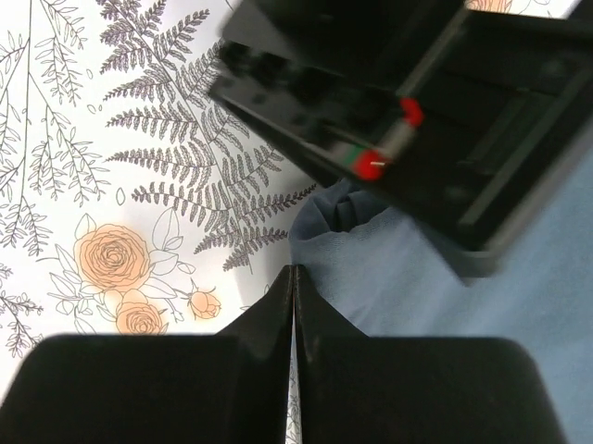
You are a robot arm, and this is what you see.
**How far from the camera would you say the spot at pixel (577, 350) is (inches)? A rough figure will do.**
Close to 8 in.

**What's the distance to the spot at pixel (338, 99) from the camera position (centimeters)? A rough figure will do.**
It's 8 cm away.

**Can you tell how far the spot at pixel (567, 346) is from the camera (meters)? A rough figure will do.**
0.21 m.

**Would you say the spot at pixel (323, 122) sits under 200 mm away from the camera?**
Yes

